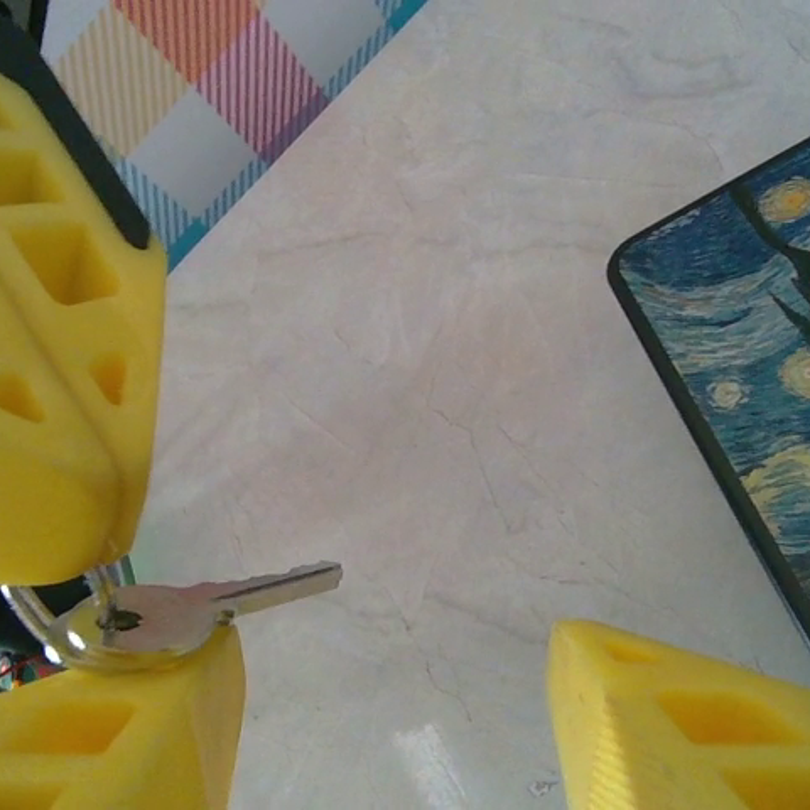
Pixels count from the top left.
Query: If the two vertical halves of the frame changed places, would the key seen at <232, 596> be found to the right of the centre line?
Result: yes
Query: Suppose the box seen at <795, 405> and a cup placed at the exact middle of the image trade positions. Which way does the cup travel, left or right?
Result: right
